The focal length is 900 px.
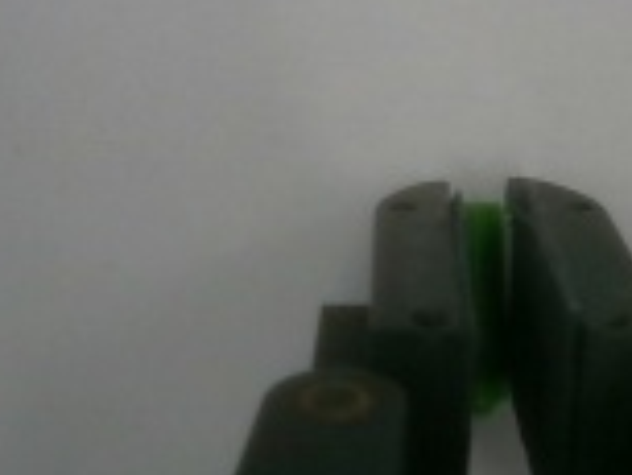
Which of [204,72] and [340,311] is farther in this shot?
[204,72]

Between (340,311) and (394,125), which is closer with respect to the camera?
(340,311)

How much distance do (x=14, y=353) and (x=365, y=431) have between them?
0.068m

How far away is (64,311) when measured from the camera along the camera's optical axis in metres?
0.118

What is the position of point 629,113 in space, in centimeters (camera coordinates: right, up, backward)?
(3.9, 1.5, -10.8)

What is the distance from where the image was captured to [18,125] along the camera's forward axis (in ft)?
0.388

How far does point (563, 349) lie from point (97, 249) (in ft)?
0.213

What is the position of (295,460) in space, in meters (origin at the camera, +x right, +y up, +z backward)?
(-0.001, -0.015, -0.062)

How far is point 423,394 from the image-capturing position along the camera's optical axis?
7.3 cm

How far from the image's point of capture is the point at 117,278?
4.60 inches

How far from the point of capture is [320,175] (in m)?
0.113

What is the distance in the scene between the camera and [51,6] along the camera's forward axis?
11.8cm

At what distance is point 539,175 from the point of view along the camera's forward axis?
110mm

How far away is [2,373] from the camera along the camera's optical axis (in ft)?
0.390

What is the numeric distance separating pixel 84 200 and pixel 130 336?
18 millimetres

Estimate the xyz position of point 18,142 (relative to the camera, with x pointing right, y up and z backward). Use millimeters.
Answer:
(-38, 12, -118)

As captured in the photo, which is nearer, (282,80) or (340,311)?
(340,311)

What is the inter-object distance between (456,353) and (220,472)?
2.11 inches

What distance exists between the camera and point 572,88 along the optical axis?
10.9cm

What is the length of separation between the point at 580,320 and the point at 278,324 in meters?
0.050

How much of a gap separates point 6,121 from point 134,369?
36 millimetres
